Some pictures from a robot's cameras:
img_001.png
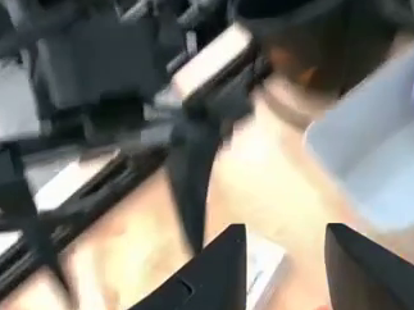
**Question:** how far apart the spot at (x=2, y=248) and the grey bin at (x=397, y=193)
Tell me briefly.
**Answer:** It's about 638 millimeters.

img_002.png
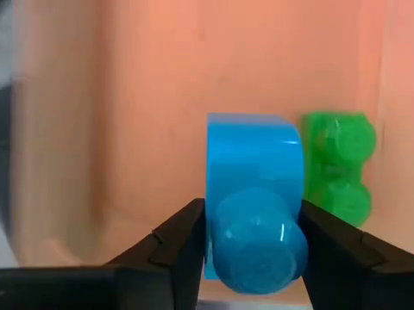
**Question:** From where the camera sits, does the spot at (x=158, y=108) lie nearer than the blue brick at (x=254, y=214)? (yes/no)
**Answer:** no

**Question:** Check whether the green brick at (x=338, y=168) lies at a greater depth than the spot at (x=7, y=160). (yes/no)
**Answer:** no

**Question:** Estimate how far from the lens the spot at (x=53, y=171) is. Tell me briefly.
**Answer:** Roughly 141 millimeters.

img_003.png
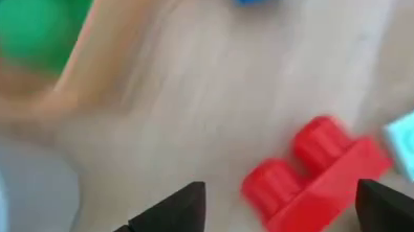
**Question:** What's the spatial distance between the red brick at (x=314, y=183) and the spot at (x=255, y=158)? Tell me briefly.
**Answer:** About 39 millimeters apart.

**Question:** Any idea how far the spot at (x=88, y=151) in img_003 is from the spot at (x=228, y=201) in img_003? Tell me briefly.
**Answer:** That's roughly 71 millimeters.

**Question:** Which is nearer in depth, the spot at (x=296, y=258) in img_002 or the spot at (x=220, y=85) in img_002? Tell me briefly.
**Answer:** The spot at (x=296, y=258) in img_002, I think.

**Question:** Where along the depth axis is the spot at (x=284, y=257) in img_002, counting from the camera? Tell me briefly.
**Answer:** Somewhere near 72 millimeters.

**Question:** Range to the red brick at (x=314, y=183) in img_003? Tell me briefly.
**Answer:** The red brick at (x=314, y=183) in img_003 sits about 137 millimeters away.

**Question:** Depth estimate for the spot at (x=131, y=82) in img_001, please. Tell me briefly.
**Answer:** Estimated at 207 millimeters.

